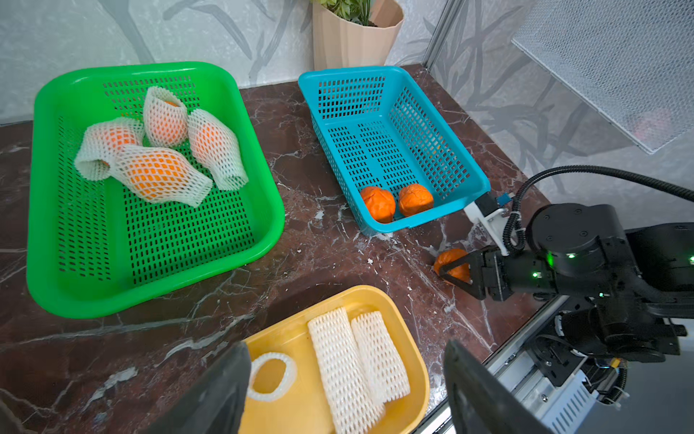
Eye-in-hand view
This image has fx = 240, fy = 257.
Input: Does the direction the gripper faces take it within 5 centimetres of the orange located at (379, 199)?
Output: nope
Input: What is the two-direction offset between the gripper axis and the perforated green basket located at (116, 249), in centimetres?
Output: left: 33.1 centimetres / down: 11.1 centimetres
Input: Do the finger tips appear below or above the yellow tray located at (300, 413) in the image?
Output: above
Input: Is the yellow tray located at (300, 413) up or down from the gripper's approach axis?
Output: down
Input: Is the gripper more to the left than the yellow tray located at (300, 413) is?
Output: nope
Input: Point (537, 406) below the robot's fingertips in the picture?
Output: yep
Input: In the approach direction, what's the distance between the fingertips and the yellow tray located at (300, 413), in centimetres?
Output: 10.9 centimetres
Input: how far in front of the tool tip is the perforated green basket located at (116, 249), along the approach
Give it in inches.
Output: 9.1 inches
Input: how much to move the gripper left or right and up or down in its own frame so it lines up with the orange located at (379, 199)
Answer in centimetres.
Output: right: 5.8 centimetres / down: 7.5 centimetres
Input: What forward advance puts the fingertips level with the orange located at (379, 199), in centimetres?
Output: 31.7 centimetres
